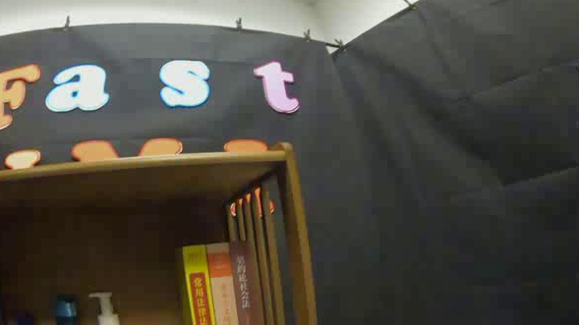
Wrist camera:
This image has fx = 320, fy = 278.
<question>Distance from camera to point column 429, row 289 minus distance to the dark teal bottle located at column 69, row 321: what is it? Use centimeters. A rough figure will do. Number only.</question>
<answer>76</answer>
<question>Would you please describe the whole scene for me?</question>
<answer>A brown wooden shelf stands in front of a black sheet-like covering that is held up by clips along its top edge. Colourful cut-out letters are fixed to the covering, with some partly hidden behind the shelf. On the shelf are a few upright books, a white pump bottle and a dark bluish container.</answer>
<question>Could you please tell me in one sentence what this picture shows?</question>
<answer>The picture shows the upper part of a wooden shelf holding a few books and bottles, in front of a dark wall covering decorated with colourful letters.</answer>
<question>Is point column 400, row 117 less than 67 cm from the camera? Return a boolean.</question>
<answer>False</answer>
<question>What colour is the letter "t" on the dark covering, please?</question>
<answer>Pinkish purple</answer>
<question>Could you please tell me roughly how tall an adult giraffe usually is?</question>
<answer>About 4.5 to 5.5 metres</answer>
